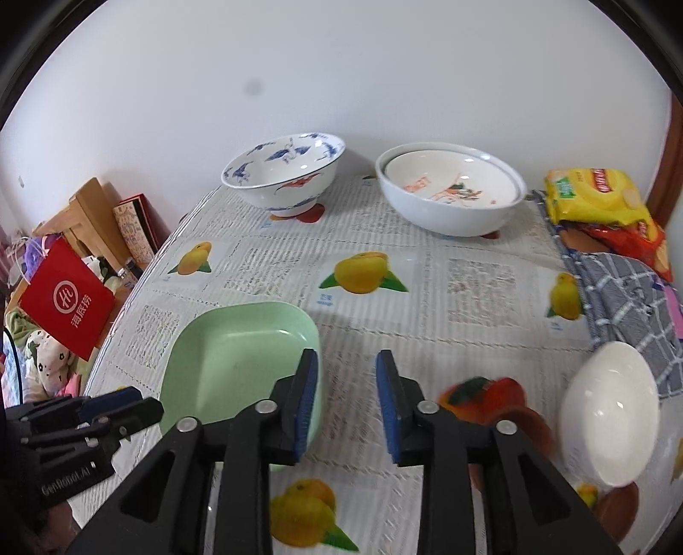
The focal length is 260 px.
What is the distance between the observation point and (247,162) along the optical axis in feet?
1.199

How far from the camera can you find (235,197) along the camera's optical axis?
432 mm

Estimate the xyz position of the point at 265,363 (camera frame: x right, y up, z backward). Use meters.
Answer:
(-0.069, -0.062, -0.211)

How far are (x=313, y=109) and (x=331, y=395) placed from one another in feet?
1.360

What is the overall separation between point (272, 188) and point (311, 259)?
9.7cm

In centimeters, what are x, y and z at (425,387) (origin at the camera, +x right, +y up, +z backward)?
(6.4, -7.8, -19.9)

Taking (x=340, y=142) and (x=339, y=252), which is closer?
(x=339, y=252)

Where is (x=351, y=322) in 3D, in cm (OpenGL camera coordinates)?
(0.4, -3.0, -24.4)

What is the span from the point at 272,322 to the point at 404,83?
0.377 m

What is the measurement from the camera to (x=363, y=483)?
6.15 inches

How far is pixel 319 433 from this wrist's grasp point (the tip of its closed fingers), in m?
0.096

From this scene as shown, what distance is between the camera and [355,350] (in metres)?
0.226

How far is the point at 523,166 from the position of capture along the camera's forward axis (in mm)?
342

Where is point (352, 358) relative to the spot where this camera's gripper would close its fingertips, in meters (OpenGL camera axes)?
(0.004, -0.022, -0.093)

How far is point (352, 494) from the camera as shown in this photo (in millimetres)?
152

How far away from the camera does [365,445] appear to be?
17.5 cm

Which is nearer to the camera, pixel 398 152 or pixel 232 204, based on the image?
pixel 398 152

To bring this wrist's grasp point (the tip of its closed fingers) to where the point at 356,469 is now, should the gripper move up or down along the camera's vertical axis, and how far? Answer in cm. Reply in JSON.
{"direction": "down", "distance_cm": 9.7}

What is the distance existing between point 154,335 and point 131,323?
0.066m

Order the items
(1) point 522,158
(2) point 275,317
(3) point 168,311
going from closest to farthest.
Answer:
(2) point 275,317 < (3) point 168,311 < (1) point 522,158

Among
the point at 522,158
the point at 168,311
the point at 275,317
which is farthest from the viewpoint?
the point at 522,158

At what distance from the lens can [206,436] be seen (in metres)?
0.062

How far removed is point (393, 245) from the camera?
0.303 m

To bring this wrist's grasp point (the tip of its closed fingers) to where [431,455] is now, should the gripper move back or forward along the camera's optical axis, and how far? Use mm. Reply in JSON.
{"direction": "back", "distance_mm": 71}

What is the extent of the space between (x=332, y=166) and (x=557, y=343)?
32.8 cm

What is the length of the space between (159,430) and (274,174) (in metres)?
0.402

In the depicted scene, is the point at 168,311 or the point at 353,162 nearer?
the point at 168,311
